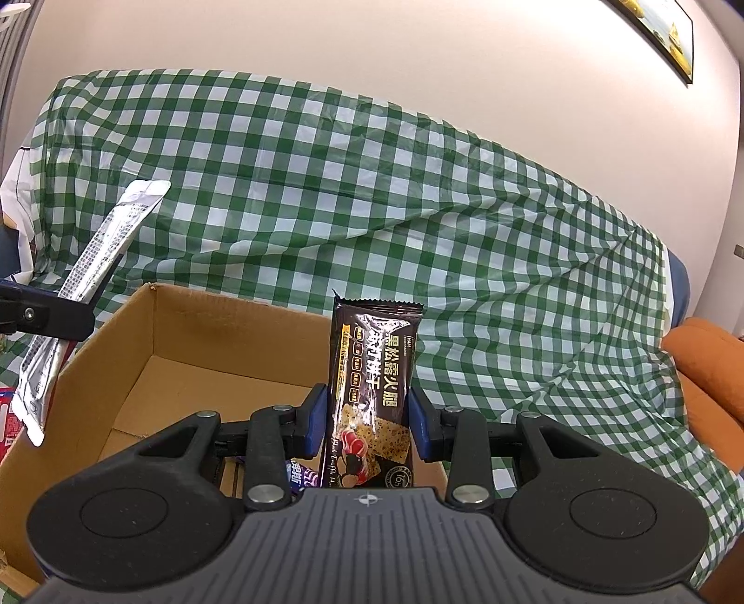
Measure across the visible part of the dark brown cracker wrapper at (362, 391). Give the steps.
True size ≈ 3.1 cm
Endpoints: (330, 389), (407, 394)
Size in pixels = √((407 − 330)² + (394 − 389)²) = 77 px
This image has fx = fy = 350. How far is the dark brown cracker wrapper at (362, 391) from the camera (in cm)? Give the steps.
Depth = focal length × true size / size in pixels = 350 × 3.1 / 77 = 14.1 cm
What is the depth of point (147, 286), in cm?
33.2
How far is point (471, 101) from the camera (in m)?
0.657
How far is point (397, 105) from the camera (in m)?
0.601
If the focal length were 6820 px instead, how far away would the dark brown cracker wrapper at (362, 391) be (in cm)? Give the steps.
Depth = focal length × true size / size in pixels = 6820 × 3.1 / 77 = 274.6 cm
